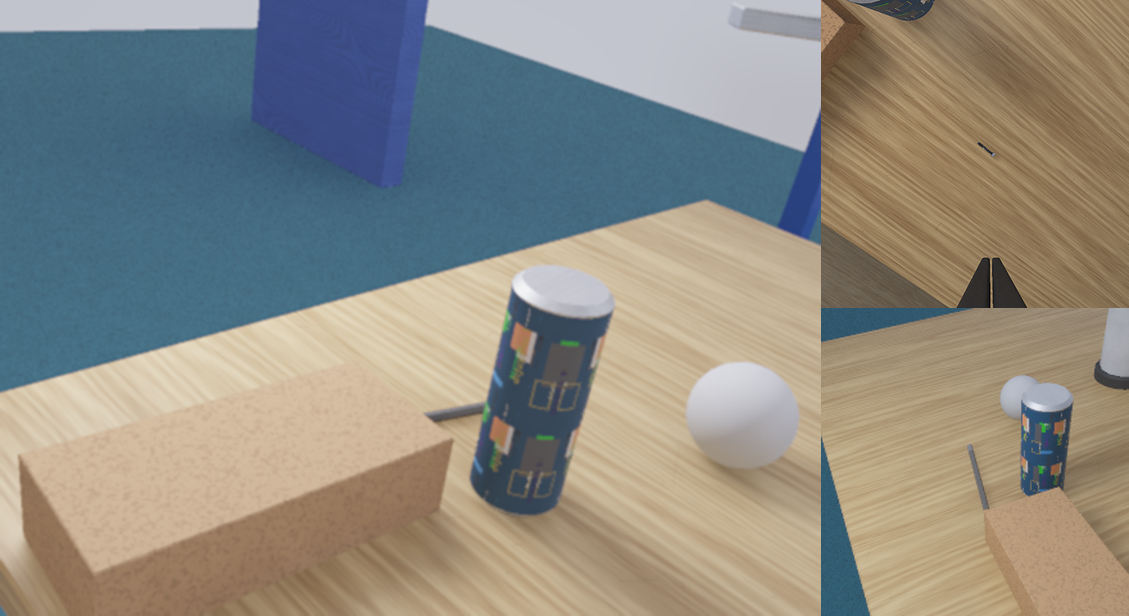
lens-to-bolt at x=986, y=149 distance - 13.7 inches
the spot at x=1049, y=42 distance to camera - 12.7 inches
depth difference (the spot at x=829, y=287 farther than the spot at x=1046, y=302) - 7.2 inches
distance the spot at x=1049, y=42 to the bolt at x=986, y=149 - 4.7 inches
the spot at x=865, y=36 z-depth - 12.7 inches
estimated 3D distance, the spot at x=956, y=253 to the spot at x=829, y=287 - 12.8 inches
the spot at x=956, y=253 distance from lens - 15.4 inches
